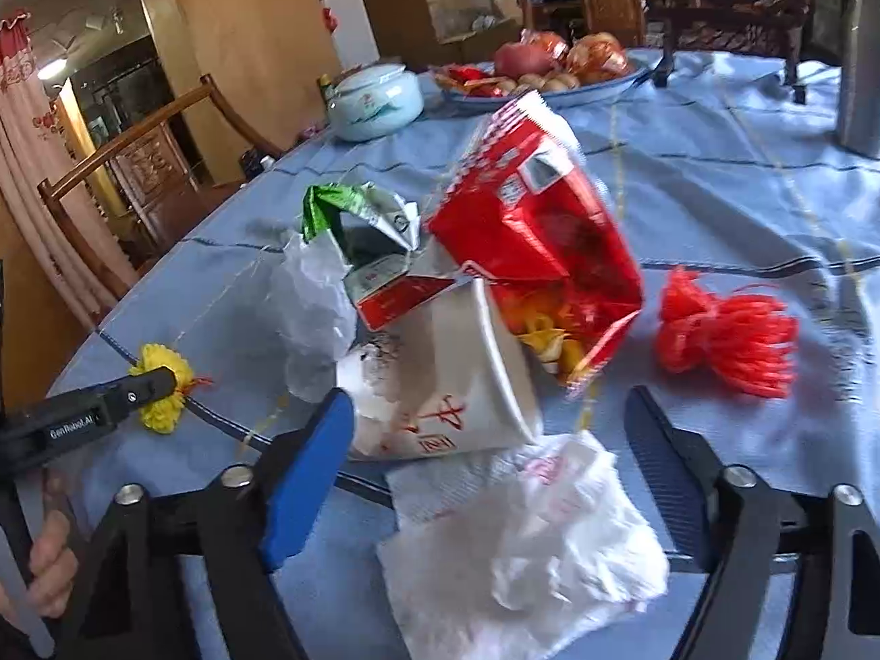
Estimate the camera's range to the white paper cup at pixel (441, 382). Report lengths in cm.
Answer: 14.6 cm
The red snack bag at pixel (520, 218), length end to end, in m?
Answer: 0.103 m
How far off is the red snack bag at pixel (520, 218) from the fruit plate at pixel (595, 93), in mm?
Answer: 399 mm
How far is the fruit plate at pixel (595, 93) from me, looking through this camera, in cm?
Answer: 47.3 cm
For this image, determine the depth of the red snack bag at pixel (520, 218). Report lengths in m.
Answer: 0.157 m
